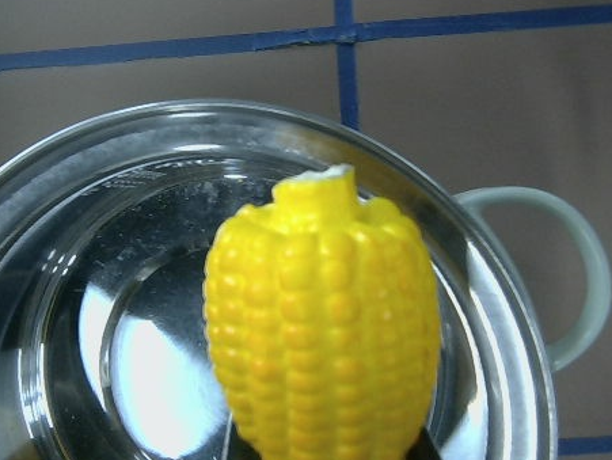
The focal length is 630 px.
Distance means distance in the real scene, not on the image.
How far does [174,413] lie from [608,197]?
262 mm

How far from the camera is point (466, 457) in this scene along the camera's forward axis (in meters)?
0.25

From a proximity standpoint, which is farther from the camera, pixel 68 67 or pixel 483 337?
pixel 68 67

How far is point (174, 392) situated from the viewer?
1.056 ft

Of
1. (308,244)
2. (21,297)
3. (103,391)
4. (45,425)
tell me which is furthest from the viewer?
(103,391)

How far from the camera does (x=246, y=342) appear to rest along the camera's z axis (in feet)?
0.42

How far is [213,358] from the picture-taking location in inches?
5.33

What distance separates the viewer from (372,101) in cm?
34.8

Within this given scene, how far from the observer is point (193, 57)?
1.128ft

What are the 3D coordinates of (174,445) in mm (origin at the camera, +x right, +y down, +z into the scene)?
(-68, 111, 322)

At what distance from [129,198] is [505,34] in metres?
0.22

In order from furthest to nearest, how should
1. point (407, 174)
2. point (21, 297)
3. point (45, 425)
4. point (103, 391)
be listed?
point (103, 391), point (45, 425), point (21, 297), point (407, 174)

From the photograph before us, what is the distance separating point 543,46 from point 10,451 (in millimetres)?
332

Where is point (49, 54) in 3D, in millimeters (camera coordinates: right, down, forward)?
(-142, -97, 341)

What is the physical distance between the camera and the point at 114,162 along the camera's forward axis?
0.23 meters

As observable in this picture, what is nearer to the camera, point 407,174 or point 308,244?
point 308,244

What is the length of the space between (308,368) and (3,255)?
169 millimetres

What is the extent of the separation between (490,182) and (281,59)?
134 mm

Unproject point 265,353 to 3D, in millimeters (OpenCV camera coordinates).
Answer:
(-8, 25, 127)

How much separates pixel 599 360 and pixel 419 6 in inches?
8.70

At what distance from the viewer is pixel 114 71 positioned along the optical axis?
1.127 feet

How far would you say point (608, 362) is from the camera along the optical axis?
362mm

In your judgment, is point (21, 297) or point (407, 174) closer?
point (407, 174)
